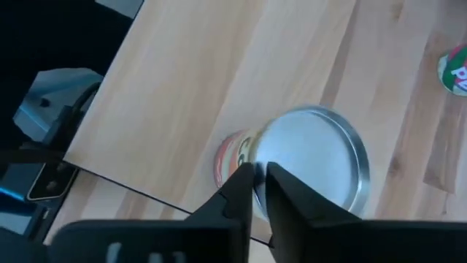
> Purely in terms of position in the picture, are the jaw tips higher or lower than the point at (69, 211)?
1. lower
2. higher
2.
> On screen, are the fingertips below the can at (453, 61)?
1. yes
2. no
1.
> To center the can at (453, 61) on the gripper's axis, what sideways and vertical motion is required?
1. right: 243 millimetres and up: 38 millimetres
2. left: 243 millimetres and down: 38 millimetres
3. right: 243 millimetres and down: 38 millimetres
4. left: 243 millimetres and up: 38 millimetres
1.
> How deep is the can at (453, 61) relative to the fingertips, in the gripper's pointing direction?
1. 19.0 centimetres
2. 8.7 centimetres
1.
